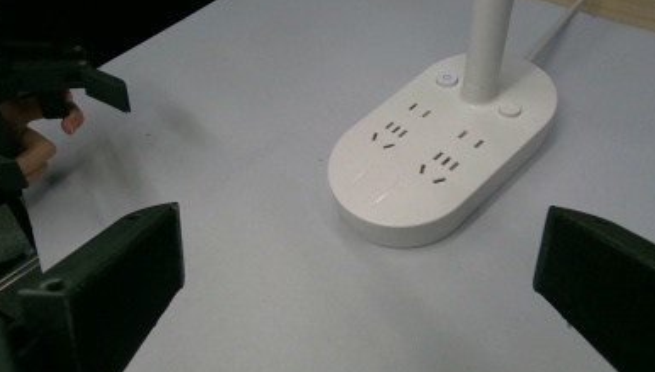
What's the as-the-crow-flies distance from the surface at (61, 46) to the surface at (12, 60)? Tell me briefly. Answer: That's roughly 35 mm.
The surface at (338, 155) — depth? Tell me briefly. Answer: It's roughly 260 mm from the lens.
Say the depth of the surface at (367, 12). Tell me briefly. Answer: It's roughly 411 mm from the lens.
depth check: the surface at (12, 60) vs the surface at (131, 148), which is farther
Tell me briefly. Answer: The surface at (131, 148), it's more distant.
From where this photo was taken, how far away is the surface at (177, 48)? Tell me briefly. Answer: Close to 457 mm.
